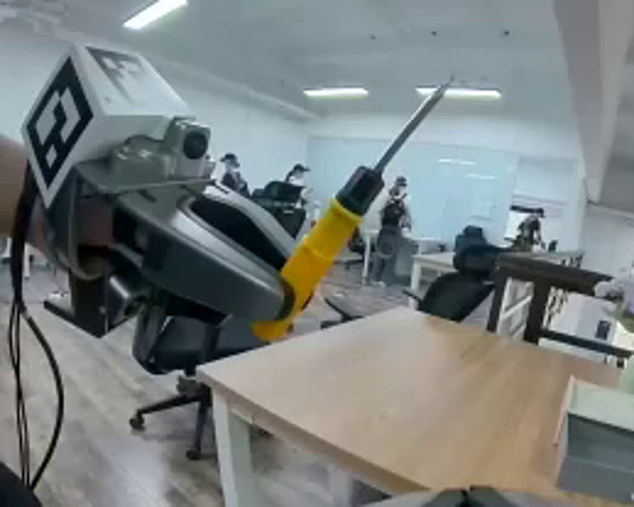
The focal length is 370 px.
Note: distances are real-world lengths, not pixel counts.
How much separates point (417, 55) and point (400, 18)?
2.643 feet

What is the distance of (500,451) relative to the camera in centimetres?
47.7

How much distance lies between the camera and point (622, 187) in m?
4.359

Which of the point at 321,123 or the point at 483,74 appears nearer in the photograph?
the point at 483,74

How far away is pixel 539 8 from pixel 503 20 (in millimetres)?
497

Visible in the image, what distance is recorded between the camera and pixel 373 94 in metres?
6.015

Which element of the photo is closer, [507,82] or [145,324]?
[145,324]

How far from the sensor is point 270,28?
16.809ft

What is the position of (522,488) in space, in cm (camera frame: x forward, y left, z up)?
(38.7, -25.8, -32.5)

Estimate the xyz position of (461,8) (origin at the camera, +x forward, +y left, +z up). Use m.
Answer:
(3.587, -1.369, 2.784)

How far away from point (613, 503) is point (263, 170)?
638.7cm

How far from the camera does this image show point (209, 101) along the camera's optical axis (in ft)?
18.765

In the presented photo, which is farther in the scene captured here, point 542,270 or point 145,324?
point 145,324

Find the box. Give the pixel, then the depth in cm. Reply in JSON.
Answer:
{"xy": [632, 444], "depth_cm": 39.7}

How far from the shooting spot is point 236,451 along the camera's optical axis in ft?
2.466

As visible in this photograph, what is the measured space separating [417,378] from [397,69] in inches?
224.37

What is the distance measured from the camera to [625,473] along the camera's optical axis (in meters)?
0.316

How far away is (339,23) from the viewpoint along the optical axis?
4667 millimetres
